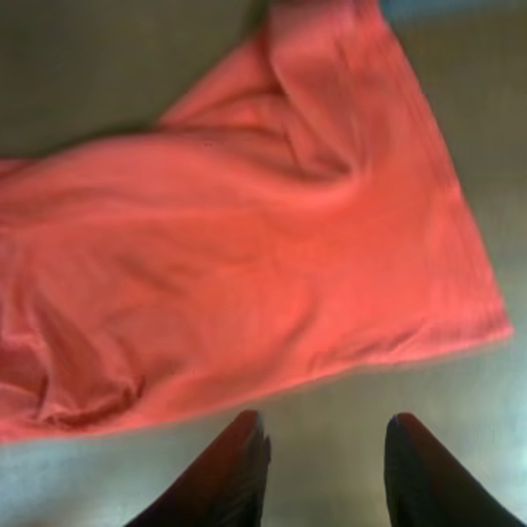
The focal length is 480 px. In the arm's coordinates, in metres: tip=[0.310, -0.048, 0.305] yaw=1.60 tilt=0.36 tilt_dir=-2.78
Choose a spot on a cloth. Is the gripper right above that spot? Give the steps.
Cloth: at (117, 284)
Going straight down, the gripper lands at: (370, 271)
Offset right in the image ≈ -0.234 m
Offset up in the image ≈ -0.017 m
Image right, in the arm's axes = (cos(yaw), sin(yaw)) = (cos(1.60), sin(1.60)) = (-0.029, 1.000)
Image up, in the arm's axes = (-sin(yaw), cos(yaw)) = (-1.000, -0.029)
Move = offset right × image right + offset up × image up = -0.234 × (-0.029, 1.000) + (-0.017) × (-1.000, -0.029) = (0.024, -0.234) m
Target = tip + move = (0.310, -0.048) + (0.024, -0.234) = (0.334, -0.282) m
Length of the move = √(0.024² + (-0.234)²) = 0.235 m
Lined up (within 0.02 m)? 0.235 ≥ 0.02, so no
